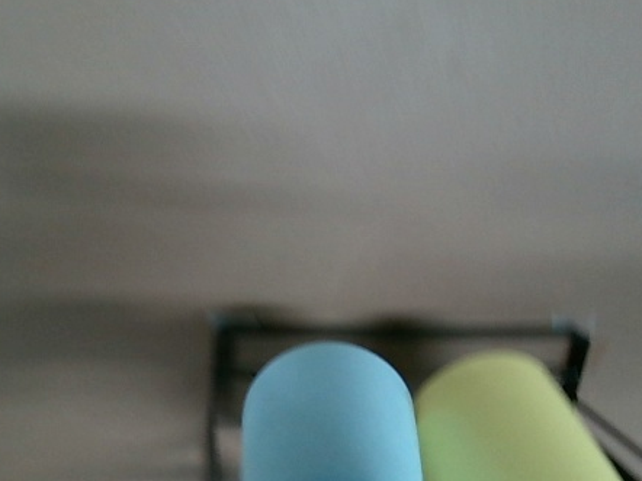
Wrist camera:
Input: is the spot at pixel (74,141) nearer to camera compared to the spot at pixel (164,467)
a: No
b: Yes
Output: b
Input: What's the depth to the spot at pixel (89,417)?
a: 109cm
b: 57cm
c: 30cm
Output: c
Input: What's the depth to the spot at pixel (488,7)?
a: 14cm
b: 29cm
Output: b
Input: Can you measure the spot at pixel (323,140) to the spot at pixel (488,7)?
a: 5cm
b: 21cm
c: 43cm
d: 10cm
Output: d
Input: what depth is the spot at pixel (108,266) at
a: 7cm
b: 4cm
c: 28cm
d: 14cm
Output: c
Input: Check whether the distance from the camera to the spot at pixel (334,37) is below 60cm.
a: Yes
b: No
Output: a
